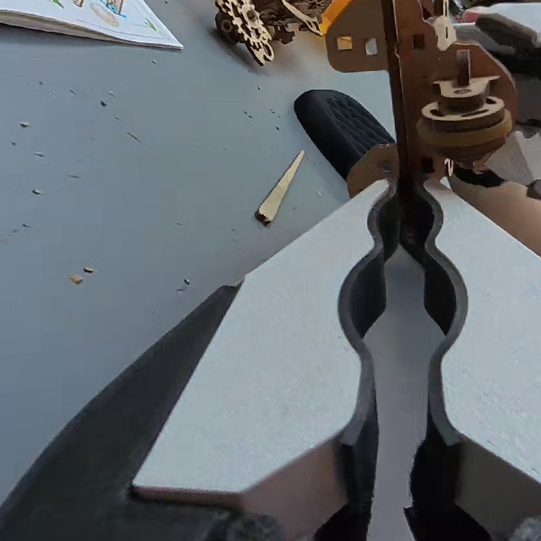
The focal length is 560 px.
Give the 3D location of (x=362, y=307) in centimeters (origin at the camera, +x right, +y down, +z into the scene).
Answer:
(1.8, 0.6, 10.0)

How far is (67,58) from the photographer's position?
10.40 inches

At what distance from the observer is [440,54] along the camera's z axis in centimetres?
12.2

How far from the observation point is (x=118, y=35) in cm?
30.0

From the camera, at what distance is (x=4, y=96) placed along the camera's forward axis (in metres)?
0.224

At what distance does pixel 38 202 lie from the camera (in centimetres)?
20.2

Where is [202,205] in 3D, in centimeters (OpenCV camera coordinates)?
(-2.5, -3.0, 26.1)

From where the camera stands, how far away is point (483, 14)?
170 millimetres

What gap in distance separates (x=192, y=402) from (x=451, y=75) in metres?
0.092

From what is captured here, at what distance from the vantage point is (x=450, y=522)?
0.696ft

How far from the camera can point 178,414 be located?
0.264ft
